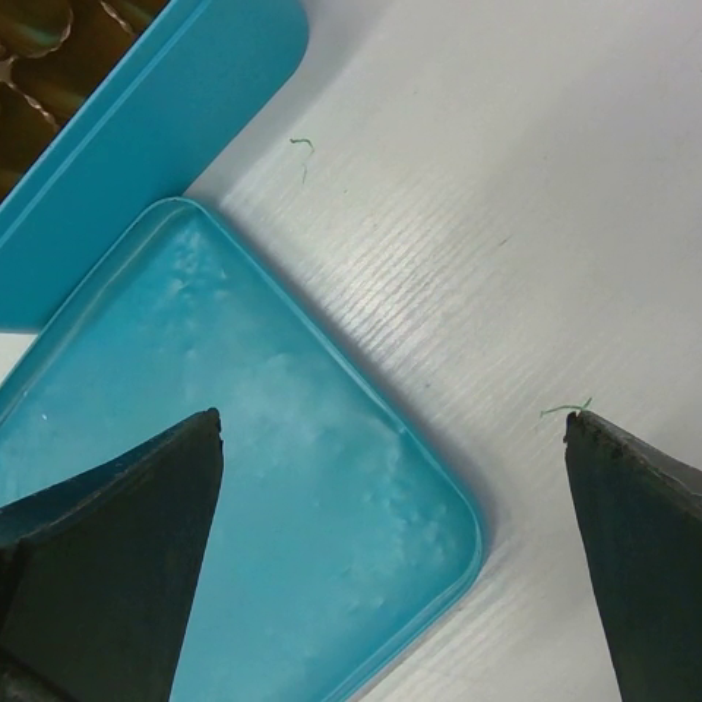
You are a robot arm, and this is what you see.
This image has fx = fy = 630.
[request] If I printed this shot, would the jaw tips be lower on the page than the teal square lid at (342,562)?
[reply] No.
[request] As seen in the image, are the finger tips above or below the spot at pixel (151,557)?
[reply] In the image, the finger tips are above the spot at pixel (151,557).
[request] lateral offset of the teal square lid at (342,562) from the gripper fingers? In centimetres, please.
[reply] Roughly 1.8 centimetres left.
